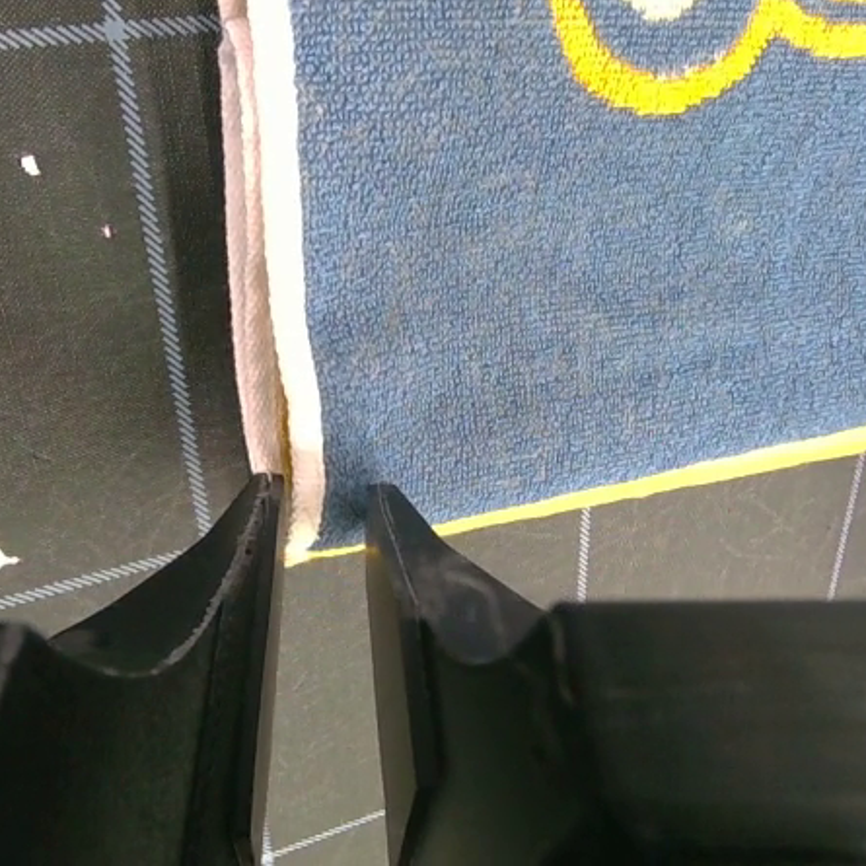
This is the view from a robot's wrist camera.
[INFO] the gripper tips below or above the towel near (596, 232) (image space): below
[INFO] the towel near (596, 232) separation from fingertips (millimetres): 78
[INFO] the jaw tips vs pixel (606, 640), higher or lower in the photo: higher
